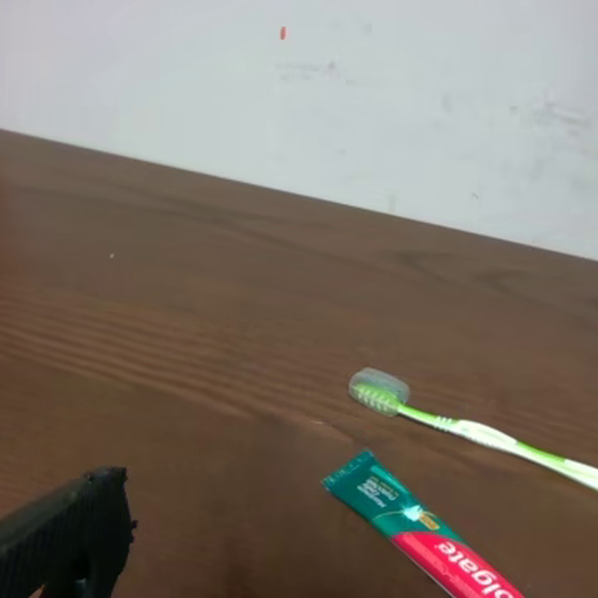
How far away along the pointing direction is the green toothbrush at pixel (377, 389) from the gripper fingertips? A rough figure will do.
22 cm or so.
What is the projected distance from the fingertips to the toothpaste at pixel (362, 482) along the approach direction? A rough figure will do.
It's 15 cm.
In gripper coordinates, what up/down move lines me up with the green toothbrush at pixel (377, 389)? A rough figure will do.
The gripper should go 14 cm down.
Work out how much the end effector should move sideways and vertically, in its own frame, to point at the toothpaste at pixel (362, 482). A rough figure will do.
The gripper should go 1 cm left and 14 cm down.
